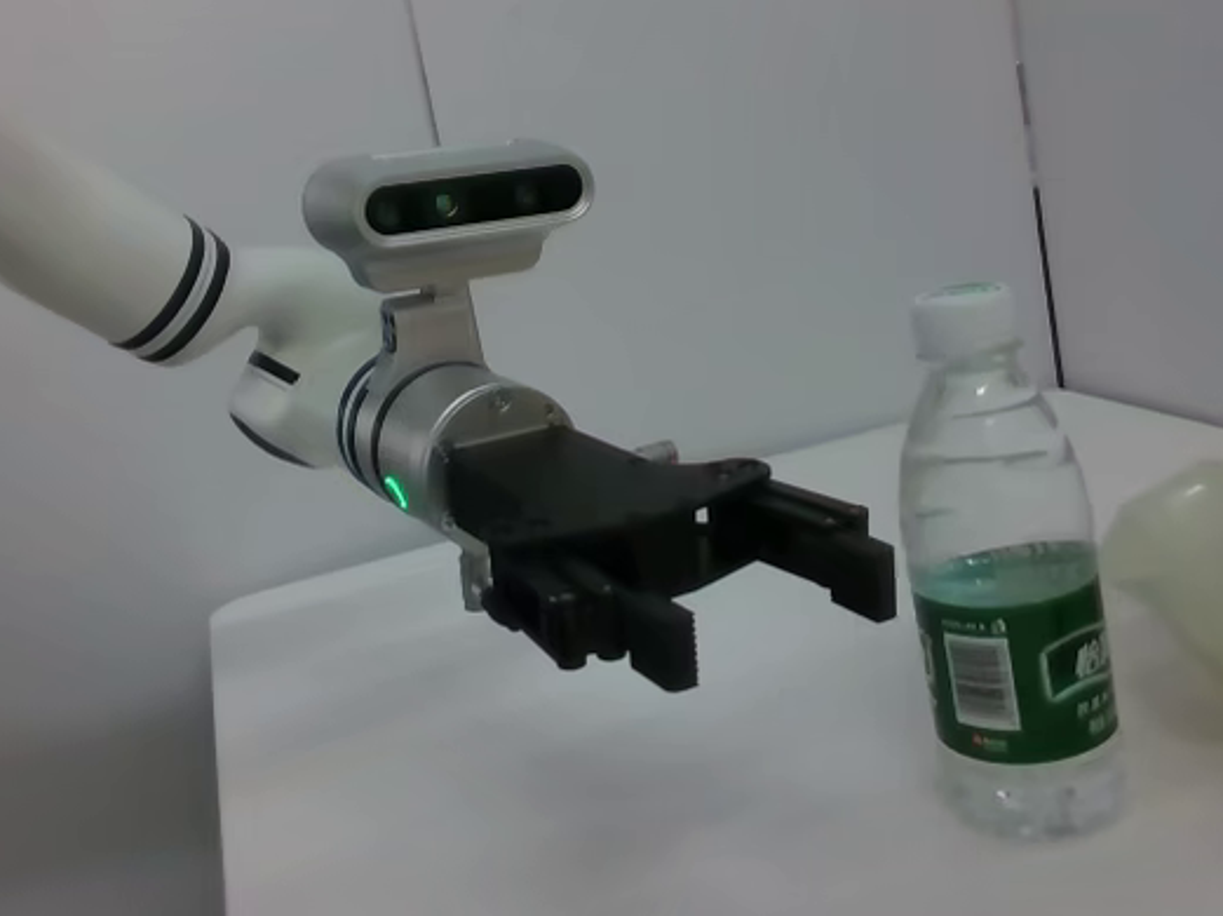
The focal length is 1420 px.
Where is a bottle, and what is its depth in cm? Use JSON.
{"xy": [1010, 600], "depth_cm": 44.8}
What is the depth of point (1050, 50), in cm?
94.7
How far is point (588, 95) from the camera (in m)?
0.917
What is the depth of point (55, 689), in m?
0.877
